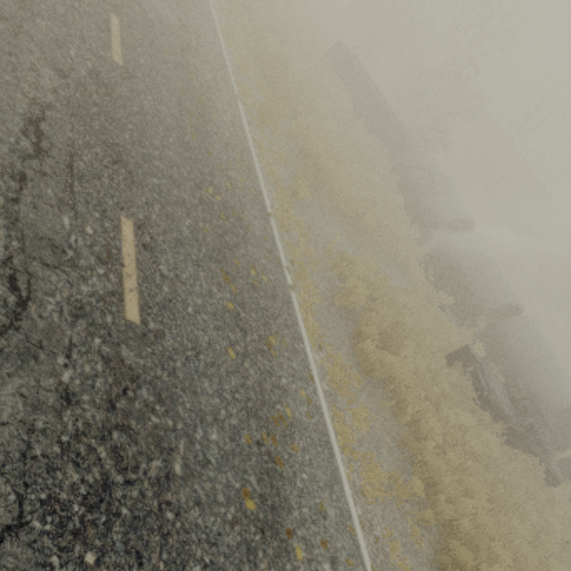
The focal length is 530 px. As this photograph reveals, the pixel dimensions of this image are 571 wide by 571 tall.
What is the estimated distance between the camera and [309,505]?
19.8ft

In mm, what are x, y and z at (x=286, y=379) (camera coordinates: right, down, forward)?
(-15, 1316, 7244)

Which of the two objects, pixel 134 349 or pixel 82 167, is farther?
pixel 82 167

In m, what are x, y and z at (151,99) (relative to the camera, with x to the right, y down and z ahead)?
(-2.17, -2.89, 8.61)

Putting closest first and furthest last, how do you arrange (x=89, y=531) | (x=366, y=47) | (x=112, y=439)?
(x=89, y=531) < (x=112, y=439) < (x=366, y=47)

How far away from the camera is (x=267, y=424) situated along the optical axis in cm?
623

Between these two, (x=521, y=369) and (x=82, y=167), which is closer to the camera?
(x=82, y=167)

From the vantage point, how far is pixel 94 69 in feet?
25.0

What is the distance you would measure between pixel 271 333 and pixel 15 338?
4115 mm

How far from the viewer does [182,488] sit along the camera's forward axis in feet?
14.8

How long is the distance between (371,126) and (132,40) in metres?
18.2

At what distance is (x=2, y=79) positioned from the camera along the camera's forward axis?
229 inches

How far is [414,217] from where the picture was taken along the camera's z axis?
23.0 m

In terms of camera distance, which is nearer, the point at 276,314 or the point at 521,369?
the point at 276,314

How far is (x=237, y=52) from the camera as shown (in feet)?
51.3

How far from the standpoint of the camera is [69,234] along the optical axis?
522 centimetres

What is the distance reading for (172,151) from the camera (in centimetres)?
821

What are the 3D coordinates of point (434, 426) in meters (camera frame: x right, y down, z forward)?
(2.90, 2.85, 10.79)

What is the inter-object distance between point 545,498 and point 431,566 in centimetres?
830

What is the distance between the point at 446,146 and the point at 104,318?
2886 cm

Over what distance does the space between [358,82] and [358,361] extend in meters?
19.0

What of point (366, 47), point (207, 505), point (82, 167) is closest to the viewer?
point (207, 505)
